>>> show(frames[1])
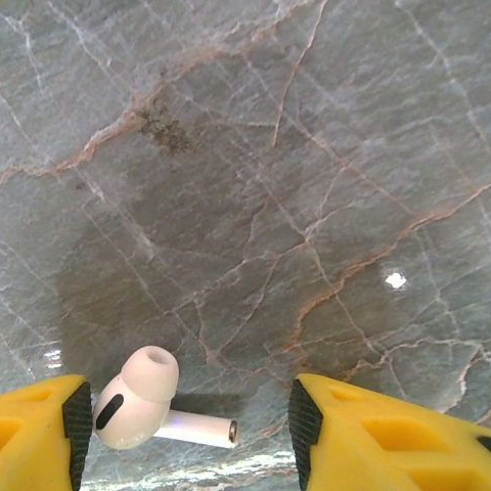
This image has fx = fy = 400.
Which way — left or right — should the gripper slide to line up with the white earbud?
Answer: left
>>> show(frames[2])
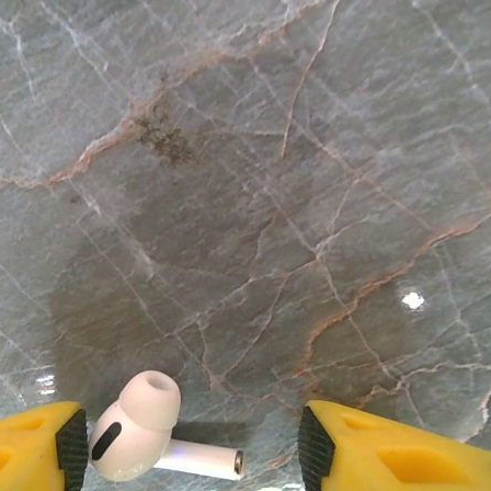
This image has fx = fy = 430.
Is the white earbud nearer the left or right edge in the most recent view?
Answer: left
